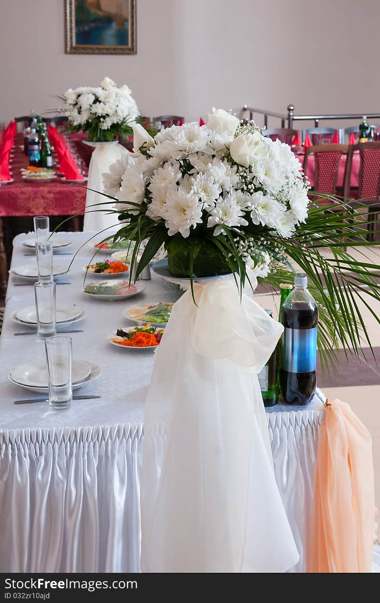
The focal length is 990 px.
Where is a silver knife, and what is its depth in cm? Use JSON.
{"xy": [47, 399], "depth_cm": 250.4}
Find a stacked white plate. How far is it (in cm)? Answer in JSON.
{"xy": [41, 377], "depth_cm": 258.3}
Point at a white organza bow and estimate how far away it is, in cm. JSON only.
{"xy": [210, 443], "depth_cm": 222.2}
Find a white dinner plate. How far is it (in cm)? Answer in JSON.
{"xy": [76, 385], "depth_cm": 252.0}
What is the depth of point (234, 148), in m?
2.12
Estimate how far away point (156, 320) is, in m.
3.00
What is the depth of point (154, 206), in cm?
212.4
